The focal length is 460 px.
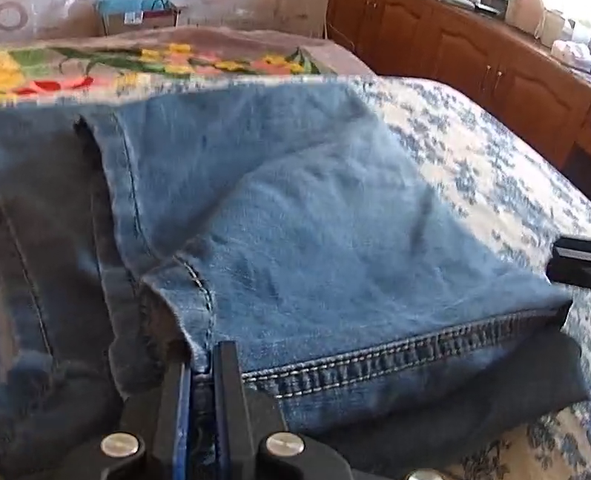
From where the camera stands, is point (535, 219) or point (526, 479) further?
point (535, 219)

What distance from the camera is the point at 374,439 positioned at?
17.0 centimetres

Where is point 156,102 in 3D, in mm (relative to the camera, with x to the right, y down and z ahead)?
(-79, -81, 249)

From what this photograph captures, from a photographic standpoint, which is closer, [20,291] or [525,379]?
[20,291]

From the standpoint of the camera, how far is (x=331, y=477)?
0.069 meters

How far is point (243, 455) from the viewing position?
0.238ft

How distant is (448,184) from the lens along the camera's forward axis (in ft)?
1.253

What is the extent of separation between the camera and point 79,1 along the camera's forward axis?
1.615 metres

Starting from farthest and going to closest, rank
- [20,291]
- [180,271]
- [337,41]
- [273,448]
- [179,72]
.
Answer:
[337,41]
[179,72]
[20,291]
[180,271]
[273,448]

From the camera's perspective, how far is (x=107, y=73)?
1.041m

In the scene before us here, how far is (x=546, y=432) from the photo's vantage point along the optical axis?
0.214 m

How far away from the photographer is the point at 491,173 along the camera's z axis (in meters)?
0.419

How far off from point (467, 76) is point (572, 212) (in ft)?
4.438

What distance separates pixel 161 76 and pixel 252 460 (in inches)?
45.30

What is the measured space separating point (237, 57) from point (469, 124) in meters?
0.937

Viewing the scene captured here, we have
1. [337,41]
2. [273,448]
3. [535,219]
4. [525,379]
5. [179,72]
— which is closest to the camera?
[273,448]

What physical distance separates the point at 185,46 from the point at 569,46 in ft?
4.164

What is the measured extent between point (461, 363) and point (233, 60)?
1.229 m

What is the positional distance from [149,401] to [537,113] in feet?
5.197

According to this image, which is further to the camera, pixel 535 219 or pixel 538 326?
pixel 535 219

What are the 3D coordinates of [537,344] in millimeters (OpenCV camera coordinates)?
(126, 52, 207)

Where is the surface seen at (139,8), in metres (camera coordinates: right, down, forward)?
(-0.622, -0.989, 1.675)

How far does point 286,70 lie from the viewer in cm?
126.0
